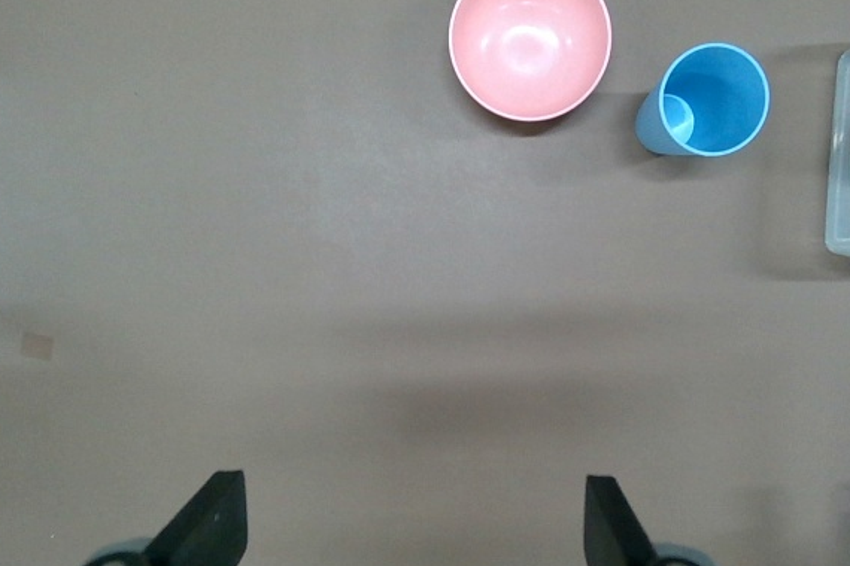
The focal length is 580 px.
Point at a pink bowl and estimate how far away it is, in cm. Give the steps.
Pixel: (530, 30)
Edges: (449, 37), (612, 37)
Apparent size = 612 − 449 = 163 px
Physical size ≈ 13.6 cm
Depth = focal length × physical size ÷ apparent size = 580 × 13.6 ÷ 163 = 48.4 cm
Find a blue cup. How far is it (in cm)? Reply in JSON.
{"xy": [709, 105], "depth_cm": 50.0}
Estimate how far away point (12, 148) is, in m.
0.537
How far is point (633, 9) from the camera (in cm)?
52.5
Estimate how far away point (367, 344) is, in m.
0.553
